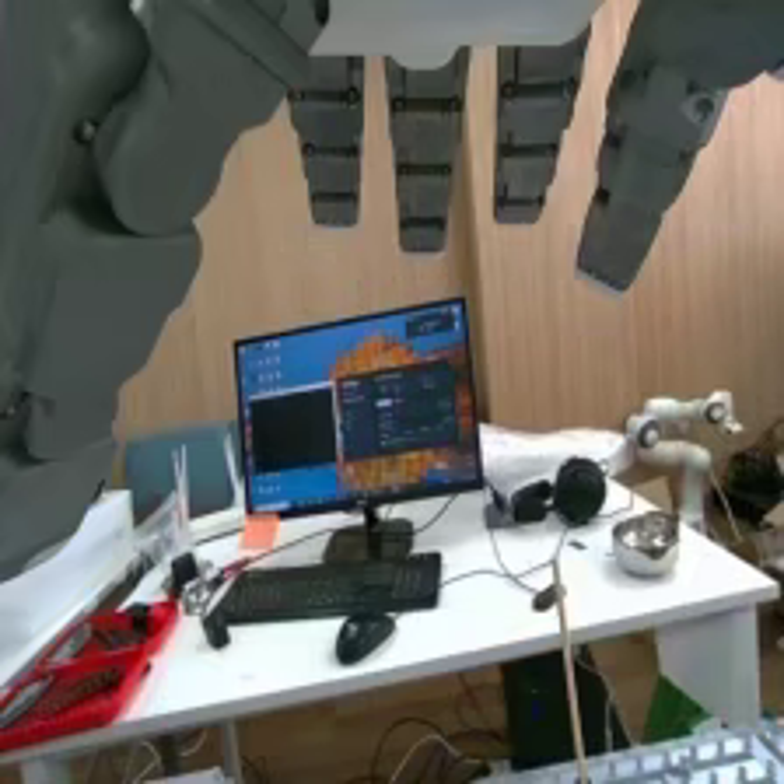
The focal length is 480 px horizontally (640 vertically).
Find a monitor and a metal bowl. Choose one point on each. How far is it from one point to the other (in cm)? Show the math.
Monitor: pixel (369, 411), depth ≈ 108.9 cm
Metal bowl: pixel (645, 544), depth ≈ 81.9 cm
Difference across the image ≈ 51.7 cm
Depth difference = 108.9 − 81.9 = 27.0 cm
Straight-line distance = √(difference across the image² + depth difference²) = √(51.7² + 27.0²) = 58.3 cm
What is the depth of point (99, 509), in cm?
119.8
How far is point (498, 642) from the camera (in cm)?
73.0
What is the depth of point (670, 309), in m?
2.744
